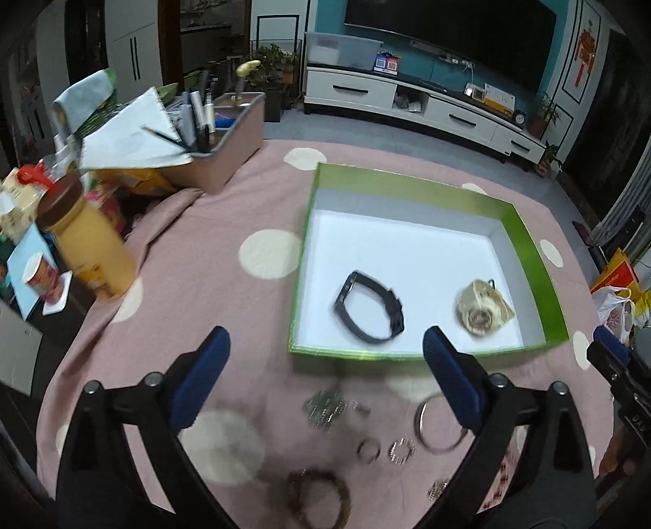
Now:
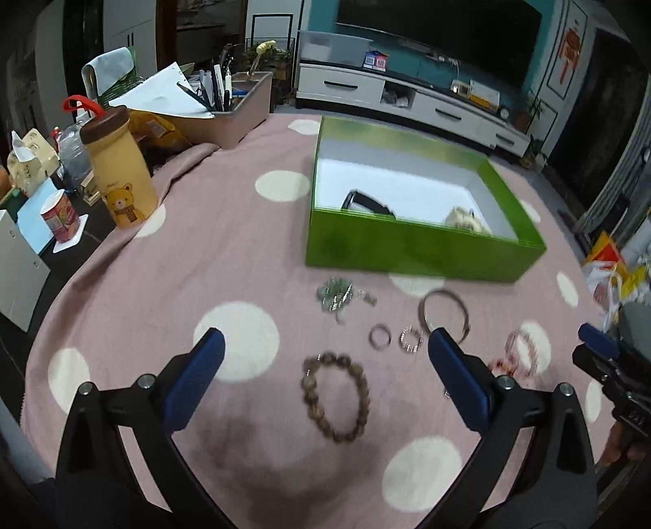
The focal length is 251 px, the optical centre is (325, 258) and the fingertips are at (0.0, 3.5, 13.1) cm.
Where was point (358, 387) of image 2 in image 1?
[341, 498]
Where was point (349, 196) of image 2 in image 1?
[348, 283]
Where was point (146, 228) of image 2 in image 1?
[123, 310]
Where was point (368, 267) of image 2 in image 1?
[362, 372]
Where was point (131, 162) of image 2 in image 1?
[96, 237]
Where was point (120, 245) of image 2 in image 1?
[100, 328]
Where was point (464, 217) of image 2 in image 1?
[483, 299]
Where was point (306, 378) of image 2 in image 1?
[291, 489]
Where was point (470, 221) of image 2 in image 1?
[489, 307]
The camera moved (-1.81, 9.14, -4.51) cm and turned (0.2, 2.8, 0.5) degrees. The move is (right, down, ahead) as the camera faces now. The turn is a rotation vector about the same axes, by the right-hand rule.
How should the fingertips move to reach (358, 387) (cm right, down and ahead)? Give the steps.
Match in image 1: (341, 498)
Lens distortion: too large to triangulate
Estimated depth ≈ 17.8 cm
Right of the camera ≈ 2.6 cm
Down from the camera ≈ 10.2 cm
Offset = (right, down, depth) − fingertips = (2.6, 10.2, 17.8) − (0.0, 3.5, 13.1) = (2.6, 6.7, 4.7) cm
Between the fingers? no
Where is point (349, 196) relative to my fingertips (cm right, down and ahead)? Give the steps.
Match in image 1: (348, 283)
Lens distortion: small
Without the rotation = (348, 283) rotated by (-0.2, -2.8, -0.5) degrees = (336, 284)
Disparity in y = 284 − 196 = 88 px
Pixels from centre = 284 − 258 = 26 px
Depth = (focal length × move down − pixels from centre × move ahead) ÷ disparity = (251 × 9.14 − 26 × (-4.51)) ÷ 88 = (2294.14 − (-117.26)) ÷ 88 = 2411.4 ÷ 88 = 27.4 cm
Right of the camera ≈ 2.7 cm
Down from the camera ≈ -6.9 cm
Offset = (right, down, depth) − fingertips = (2.7, -6.9, 27.4) − (0.0, 3.5, 13.1) = (2.7, -10.4, 14.3) cm
Between the fingers? no
